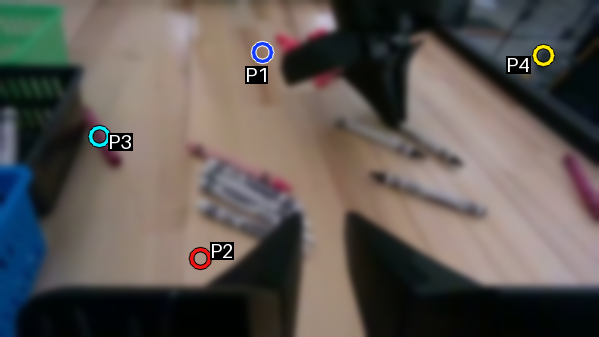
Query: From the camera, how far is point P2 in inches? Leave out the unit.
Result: 7.2
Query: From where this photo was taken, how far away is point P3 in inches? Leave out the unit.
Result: 9.3
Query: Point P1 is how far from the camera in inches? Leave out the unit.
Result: 15.4
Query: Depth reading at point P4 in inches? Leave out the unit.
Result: 104.4
